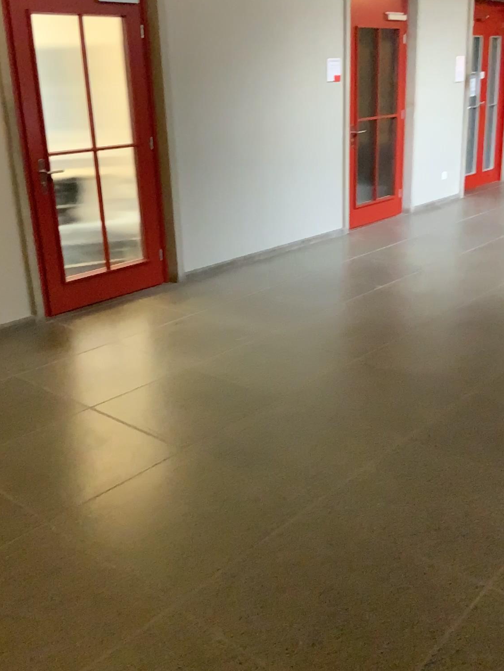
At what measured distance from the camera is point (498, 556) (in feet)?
7.69

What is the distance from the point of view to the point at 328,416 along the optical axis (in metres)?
3.38

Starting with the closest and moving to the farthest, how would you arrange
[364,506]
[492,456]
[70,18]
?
[364,506], [492,456], [70,18]

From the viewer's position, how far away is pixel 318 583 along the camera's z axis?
226 cm

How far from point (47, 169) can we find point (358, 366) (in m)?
2.45

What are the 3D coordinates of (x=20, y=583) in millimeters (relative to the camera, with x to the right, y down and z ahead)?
(-742, 794, 2305)

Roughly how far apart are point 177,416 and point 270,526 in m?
1.02

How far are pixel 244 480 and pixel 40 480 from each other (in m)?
0.83

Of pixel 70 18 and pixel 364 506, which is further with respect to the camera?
pixel 70 18

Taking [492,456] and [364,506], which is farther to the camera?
[492,456]

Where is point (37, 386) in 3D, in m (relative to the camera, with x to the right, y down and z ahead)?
(-1.15, 0.27, 3.82)

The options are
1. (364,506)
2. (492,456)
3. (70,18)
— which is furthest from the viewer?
(70,18)

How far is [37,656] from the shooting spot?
201 centimetres

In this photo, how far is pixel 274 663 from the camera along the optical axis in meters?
1.96

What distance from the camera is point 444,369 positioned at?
384cm

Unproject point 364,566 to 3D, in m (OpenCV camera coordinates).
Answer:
(0.36, 0.75, 2.33)

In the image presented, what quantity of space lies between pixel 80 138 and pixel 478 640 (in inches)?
157

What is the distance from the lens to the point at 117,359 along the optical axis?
416 centimetres

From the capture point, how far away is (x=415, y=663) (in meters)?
1.94

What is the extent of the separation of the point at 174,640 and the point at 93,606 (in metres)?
0.30

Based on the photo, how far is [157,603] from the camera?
2201 mm

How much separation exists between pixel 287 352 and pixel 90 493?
5.50 feet
